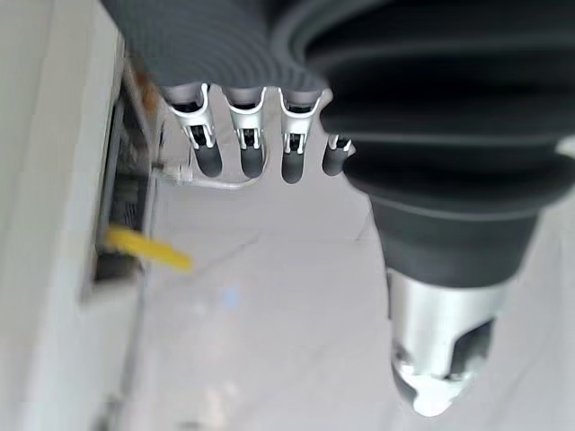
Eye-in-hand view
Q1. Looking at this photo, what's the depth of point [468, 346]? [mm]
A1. It's about 70 millimetres away.

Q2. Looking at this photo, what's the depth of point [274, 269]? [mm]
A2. It's about 904 millimetres away.

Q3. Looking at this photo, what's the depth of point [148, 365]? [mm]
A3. It's about 761 millimetres away.

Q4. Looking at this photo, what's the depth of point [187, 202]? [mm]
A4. It's about 836 millimetres away.

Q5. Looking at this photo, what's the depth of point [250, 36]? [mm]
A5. It's about 63 millimetres away.

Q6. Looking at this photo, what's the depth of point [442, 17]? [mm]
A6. It's about 43 millimetres away.

